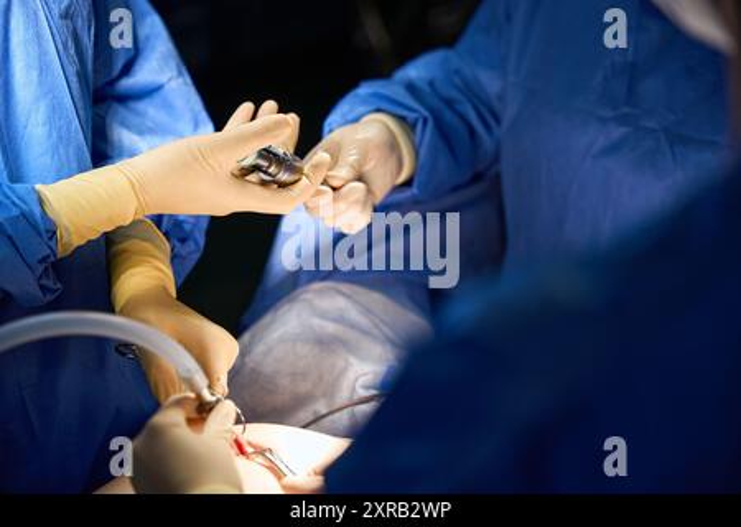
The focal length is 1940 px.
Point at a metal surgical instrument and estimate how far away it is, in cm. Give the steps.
Pixel: (272, 167)
Opposite edges: (237, 163), (302, 168)
Apparent size = sqrt((302 - 237)**2 + (168 - 163)**2) = 65 px
True size ~ 5.5 cm
Distance = focal length * true size / apparent size = 1940 * 5.5 / 65 = 164.2 cm
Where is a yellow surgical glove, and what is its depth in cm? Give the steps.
Pixel: (178, 181)
Opposite edges: (46, 211), (326, 155)
Apparent size = sqrt((326 - 46)**2 + (211 - 155)**2) = 286 px
True size ~ 24.4 cm
Distance = focal length * true size / apparent size = 1940 * 24.4 / 286 = 165.5 cm
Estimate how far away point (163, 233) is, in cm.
182.8
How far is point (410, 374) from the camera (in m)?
1.287
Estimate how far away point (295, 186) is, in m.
1.710
